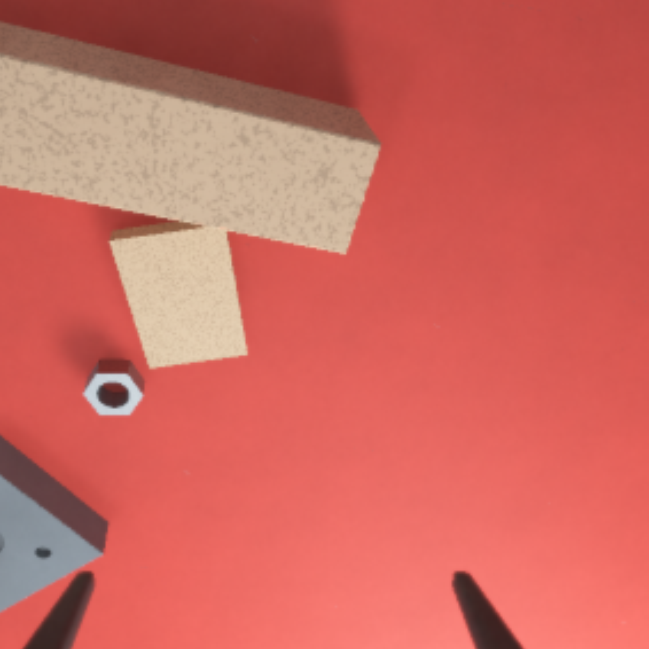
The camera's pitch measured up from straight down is 31°.
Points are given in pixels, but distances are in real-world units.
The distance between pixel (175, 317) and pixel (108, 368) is 4 centimetres.
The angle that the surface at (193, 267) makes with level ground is 9°.
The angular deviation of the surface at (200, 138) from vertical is 90°.
